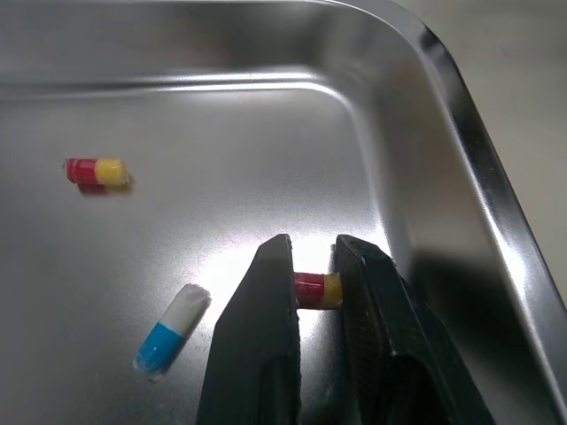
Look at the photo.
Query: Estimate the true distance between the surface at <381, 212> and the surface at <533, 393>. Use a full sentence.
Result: Going straight from the surface at <381, 212> to the surface at <533, 393> covers 5.9cm.
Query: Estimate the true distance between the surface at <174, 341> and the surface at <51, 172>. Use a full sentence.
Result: Going straight from the surface at <174, 341> to the surface at <51, 172> covers 7.1cm.
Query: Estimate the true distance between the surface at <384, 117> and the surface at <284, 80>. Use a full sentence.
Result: Going straight from the surface at <384, 117> to the surface at <284, 80> covers 4.1cm.
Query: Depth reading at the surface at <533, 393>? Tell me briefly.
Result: The scene depth at the surface at <533, 393> is 7.4cm.
